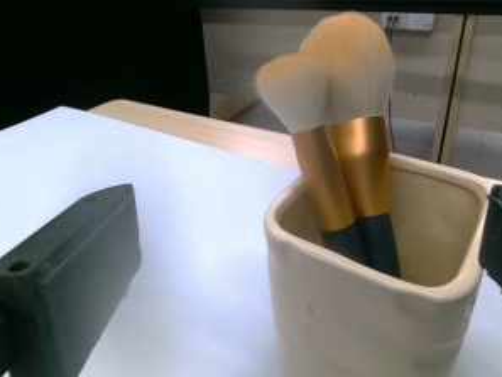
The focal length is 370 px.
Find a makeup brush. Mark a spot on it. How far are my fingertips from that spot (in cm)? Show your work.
Where the fingertips would meet: pixel (305, 194), depth ~ 11.2 cm
Makeup brush: pixel (291, 78), depth ~ 15.0 cm
Ahead = object depth - fingertip depth = 15.0 - 11.2 = 3.8 cm
Right of the fingertips ~ -0.3 cm
Down from the fingertips ~ -4.5 cm
Distance = sqrt(ahead**2 + right**2 + down**2) = sqrt(3.8**2 + (-0.3)**2 + (-4.5)**2) = 5.9 cm
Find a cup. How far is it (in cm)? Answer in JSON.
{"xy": [367, 323], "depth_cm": 13.2}
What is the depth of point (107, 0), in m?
1.38
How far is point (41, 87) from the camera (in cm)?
129.0
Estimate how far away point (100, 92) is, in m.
1.52
